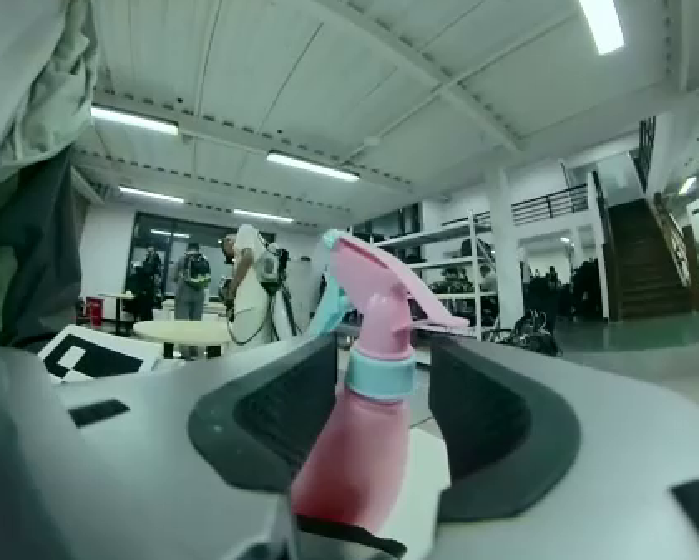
The actual distance between the spot at [450, 286] and the spot at [296, 409] is close to 11.1 feet.
The camera depth at the teal collar at [381, 373] is 0.3 feet.
Measured from the camera, the spot at [372, 37] is 3.8 feet away.
